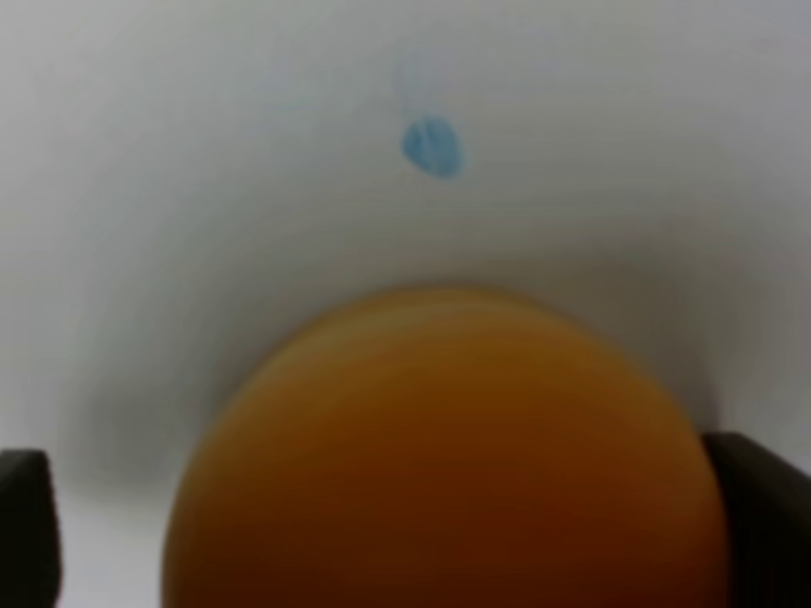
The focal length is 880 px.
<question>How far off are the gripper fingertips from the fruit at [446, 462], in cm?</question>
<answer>About 2.7 cm</answer>
